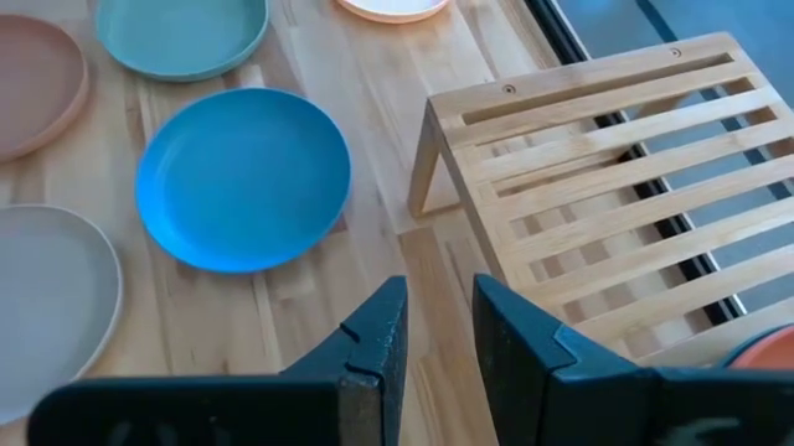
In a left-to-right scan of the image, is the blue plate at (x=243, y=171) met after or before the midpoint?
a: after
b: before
b: before
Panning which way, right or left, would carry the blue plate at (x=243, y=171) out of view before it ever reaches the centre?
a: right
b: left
a: right
